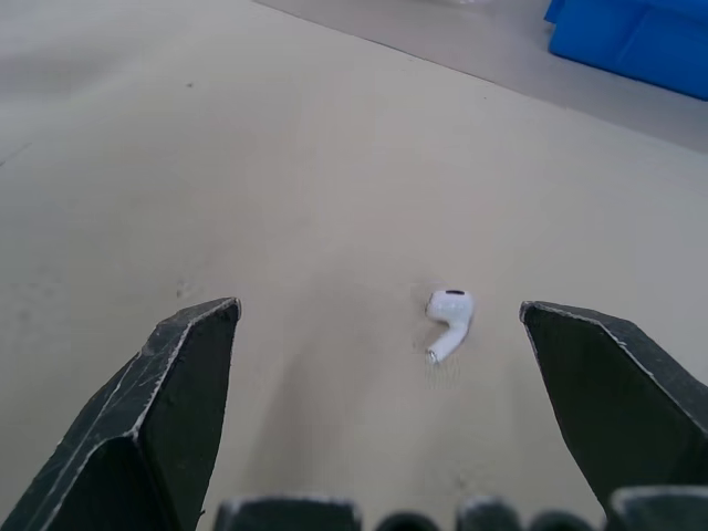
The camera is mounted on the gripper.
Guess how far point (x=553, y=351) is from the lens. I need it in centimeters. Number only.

9.0

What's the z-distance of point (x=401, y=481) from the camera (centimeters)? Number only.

11.3

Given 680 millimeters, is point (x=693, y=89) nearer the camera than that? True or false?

True.

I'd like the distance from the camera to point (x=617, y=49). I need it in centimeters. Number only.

30.2

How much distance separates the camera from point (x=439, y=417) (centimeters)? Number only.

12.5

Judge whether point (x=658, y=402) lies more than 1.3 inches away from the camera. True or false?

True.

